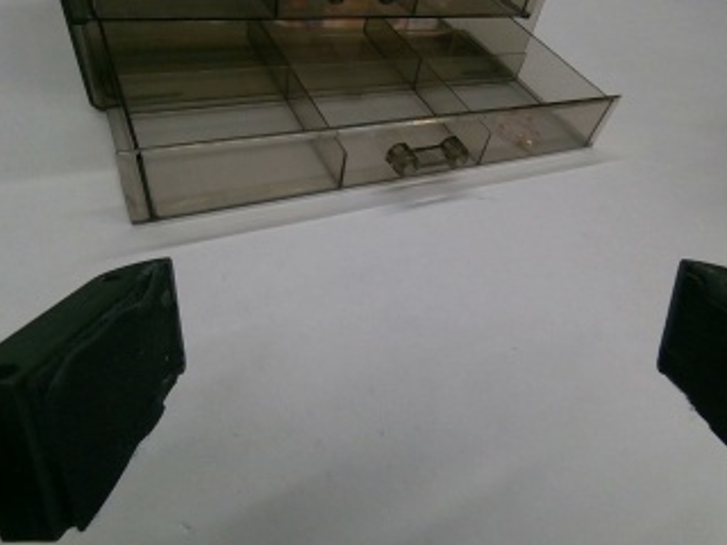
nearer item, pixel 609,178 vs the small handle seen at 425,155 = The small handle seen at 425,155.
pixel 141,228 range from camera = 7 inches.
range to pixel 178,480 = 5 inches.
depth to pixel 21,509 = 2 inches.
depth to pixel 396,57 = 11 inches.
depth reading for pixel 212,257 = 7 inches.
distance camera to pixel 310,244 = 7 inches.
